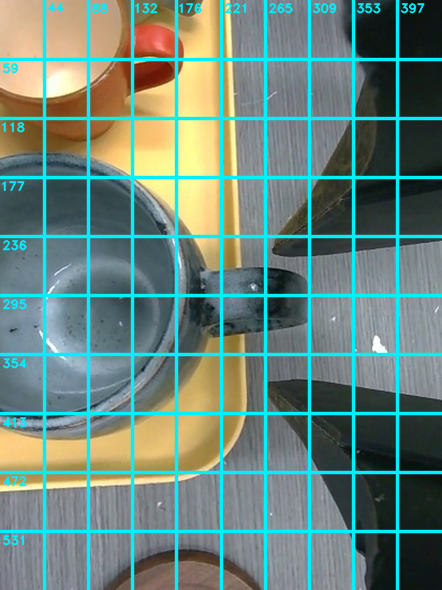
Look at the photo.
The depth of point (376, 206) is 0.08 m.
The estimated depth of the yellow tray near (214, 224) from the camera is 0.22 m.
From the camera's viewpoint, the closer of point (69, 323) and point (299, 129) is point (69, 323).
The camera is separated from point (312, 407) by 0.10 m.
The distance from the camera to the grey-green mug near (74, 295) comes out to 0.19 m.
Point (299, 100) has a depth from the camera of 0.23 m.
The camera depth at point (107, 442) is 0.20 m.
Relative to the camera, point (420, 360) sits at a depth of 0.22 m.
